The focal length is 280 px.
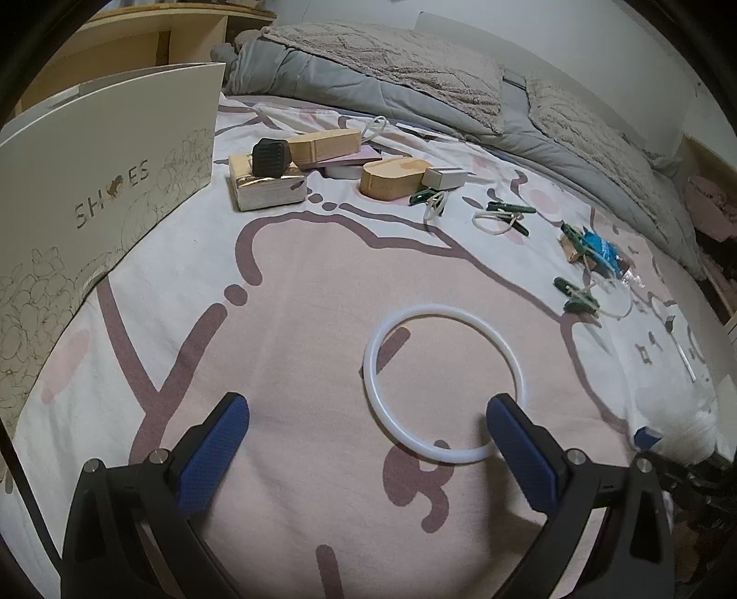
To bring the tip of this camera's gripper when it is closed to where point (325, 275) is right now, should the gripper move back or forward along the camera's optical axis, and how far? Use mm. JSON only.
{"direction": "forward", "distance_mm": 24}

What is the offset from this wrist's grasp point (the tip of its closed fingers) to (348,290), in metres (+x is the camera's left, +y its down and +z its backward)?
(0.009, -0.048, -0.019)

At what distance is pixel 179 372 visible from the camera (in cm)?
10.0

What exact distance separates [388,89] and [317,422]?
73.6cm

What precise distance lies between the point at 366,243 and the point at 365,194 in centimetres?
8.6

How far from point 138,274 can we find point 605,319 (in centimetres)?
37.0

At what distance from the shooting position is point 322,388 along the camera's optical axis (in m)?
0.112

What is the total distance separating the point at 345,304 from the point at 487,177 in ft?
0.999

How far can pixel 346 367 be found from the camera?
0.397ft

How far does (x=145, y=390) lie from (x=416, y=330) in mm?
131

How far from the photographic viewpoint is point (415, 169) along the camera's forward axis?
25.1 cm

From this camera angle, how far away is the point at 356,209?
8.28 inches

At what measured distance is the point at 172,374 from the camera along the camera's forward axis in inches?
3.89

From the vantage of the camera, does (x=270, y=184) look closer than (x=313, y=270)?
No

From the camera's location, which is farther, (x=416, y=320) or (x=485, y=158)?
(x=485, y=158)

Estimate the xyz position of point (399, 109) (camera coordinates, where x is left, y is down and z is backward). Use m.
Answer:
(-0.079, -0.494, -0.545)

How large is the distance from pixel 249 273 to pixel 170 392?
0.256 feet

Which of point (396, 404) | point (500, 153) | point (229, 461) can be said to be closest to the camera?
point (229, 461)

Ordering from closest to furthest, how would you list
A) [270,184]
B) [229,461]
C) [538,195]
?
1. [229,461]
2. [270,184]
3. [538,195]

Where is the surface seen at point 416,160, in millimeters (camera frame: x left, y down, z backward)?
(-54, -167, -268)

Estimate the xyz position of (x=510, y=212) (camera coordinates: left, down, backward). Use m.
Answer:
(-0.148, -0.106, -0.250)

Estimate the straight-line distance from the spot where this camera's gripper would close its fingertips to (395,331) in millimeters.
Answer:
31

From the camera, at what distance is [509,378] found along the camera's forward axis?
13.1 centimetres

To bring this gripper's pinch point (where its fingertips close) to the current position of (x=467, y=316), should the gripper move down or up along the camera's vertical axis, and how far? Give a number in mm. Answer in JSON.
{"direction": "up", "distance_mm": 34}

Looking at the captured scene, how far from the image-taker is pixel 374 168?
9.29 inches

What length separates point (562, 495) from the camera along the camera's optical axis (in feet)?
0.166

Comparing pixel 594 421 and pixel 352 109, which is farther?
pixel 352 109
